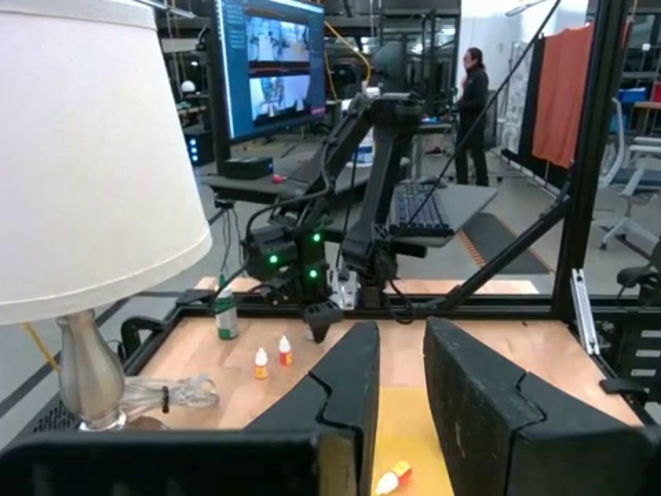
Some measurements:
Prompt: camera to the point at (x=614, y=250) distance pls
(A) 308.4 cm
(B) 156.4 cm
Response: (A)

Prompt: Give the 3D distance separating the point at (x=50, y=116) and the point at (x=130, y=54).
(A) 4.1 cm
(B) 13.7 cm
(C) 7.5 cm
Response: (C)

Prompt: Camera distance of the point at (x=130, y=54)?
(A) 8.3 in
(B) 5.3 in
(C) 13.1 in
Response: (C)

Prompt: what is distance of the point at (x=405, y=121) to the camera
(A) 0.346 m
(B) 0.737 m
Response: (B)

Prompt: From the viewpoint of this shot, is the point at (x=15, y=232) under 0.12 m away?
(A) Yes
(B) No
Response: (B)

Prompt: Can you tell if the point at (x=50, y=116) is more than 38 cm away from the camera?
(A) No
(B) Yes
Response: (A)

